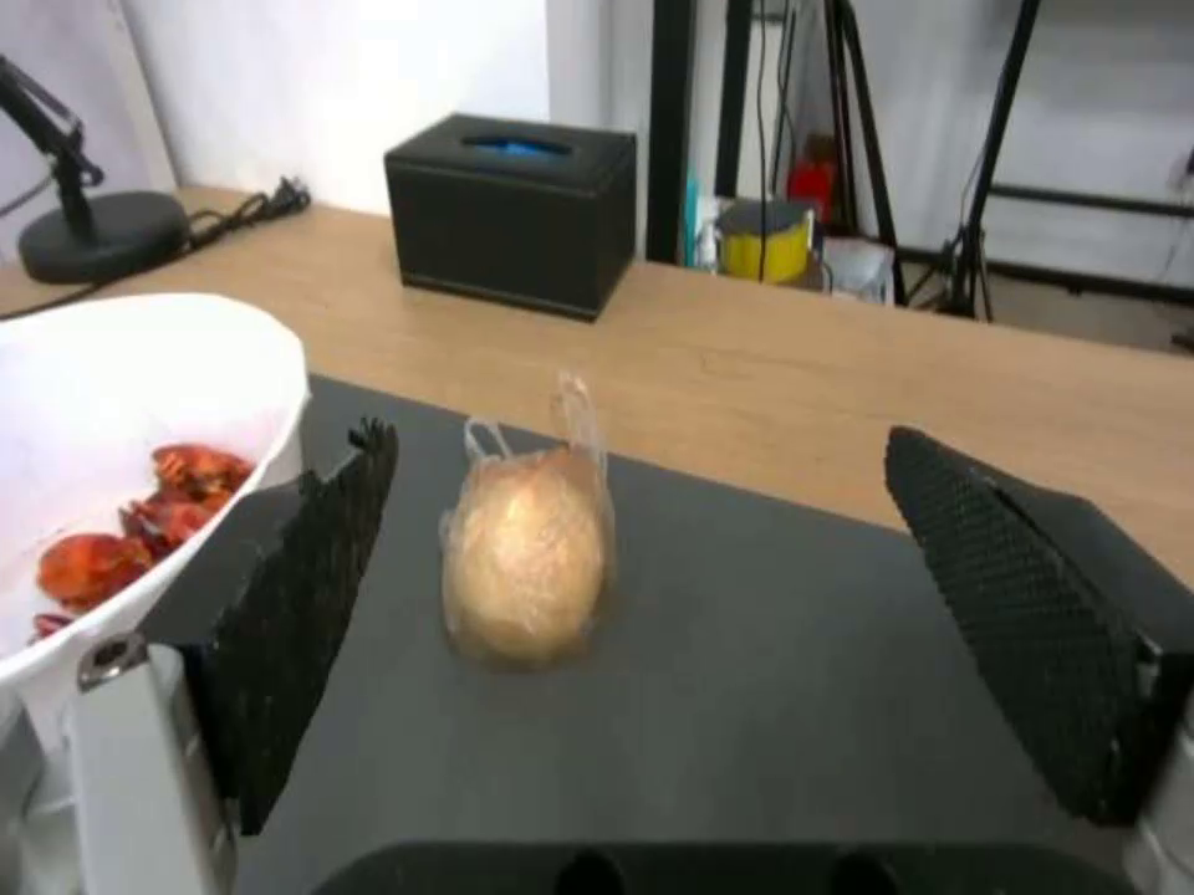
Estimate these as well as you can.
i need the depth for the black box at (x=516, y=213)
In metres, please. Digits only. 0.503
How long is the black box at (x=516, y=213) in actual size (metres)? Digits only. 0.223
